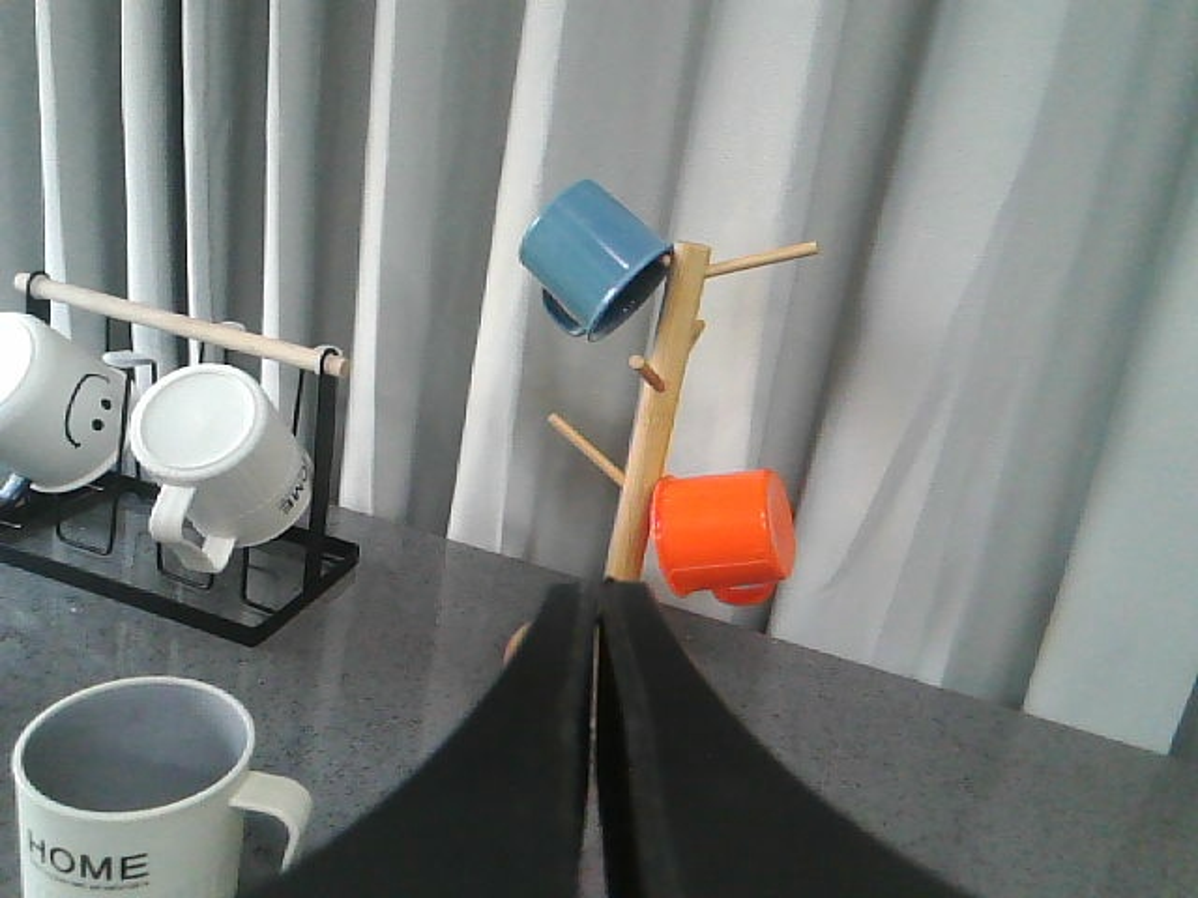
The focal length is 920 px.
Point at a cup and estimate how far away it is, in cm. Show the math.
Pixel: (596, 260)
Edge pixels: (537, 217), (638, 306)
Apparent size = √((638 - 537)² + (306 - 217)²) = 135 px
Physical size ≈ 8.0 cm
Depth = focal length × physical size / apparent size = 920 × 8.0 / 135 = 54.5 cm
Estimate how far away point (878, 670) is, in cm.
67.8
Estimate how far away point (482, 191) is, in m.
0.708
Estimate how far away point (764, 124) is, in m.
0.605
